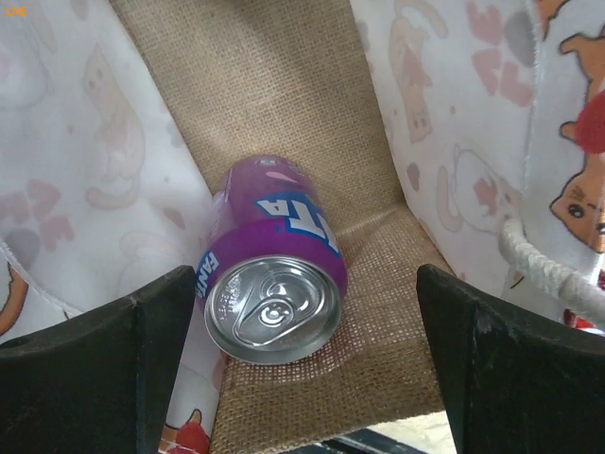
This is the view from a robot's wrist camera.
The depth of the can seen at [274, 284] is 13.9 cm.
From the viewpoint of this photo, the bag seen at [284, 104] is 21.9 cm away.
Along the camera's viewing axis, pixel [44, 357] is 6.5 cm out.
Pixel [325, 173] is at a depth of 24.3 cm.
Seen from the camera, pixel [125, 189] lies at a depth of 17.8 cm.
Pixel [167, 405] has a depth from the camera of 12.0 cm.
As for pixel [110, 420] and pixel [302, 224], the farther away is pixel [302, 224].
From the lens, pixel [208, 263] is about 14.1 cm away.
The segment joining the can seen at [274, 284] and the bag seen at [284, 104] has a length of 12.4 cm.
